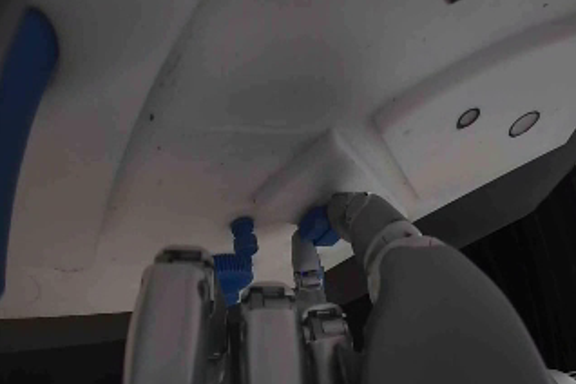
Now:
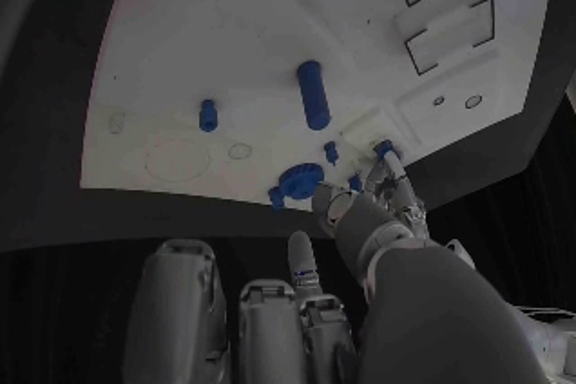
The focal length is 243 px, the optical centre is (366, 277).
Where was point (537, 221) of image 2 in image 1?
[532, 259]
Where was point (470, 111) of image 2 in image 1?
[507, 144]
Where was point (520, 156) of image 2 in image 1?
[534, 198]
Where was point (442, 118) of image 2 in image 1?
[463, 156]
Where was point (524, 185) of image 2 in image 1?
[517, 221]
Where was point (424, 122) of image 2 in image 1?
[431, 164]
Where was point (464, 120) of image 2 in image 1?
[494, 158]
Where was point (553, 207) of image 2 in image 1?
[549, 242]
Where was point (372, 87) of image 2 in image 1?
[298, 77]
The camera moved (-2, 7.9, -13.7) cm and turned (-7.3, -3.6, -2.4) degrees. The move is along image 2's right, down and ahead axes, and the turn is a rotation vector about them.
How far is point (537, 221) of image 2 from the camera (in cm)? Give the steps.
Match in image 1: (532, 259)
Lens distortion: too large to triangulate
Depth by eye ≈ 118.3 cm
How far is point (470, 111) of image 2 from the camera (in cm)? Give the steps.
Match in image 1: (507, 144)
Lens distortion: too large to triangulate
Depth by eye ≈ 25.9 cm
